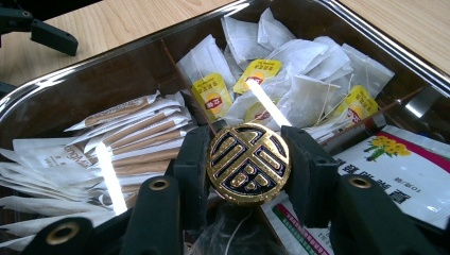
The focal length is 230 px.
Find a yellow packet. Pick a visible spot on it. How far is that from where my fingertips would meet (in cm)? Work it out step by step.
Where the fingertips would meet: pixel (242, 140), depth ≈ 11.2 cm
Yellow packet: pixel (263, 68), depth ≈ 15.9 cm
Ahead = object depth - fingertip depth = 15.9 - 11.2 = 4.7 cm
Right of the fingertips ≈ 1.8 cm
Down from the fingertips ≈ -4.7 cm
Distance = √(ahead² + right² + down²) = √(4.7² + 1.8² + (-4.7)²) = 6.9 cm
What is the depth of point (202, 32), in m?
0.18
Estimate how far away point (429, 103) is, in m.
0.14
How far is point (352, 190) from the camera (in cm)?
6.4
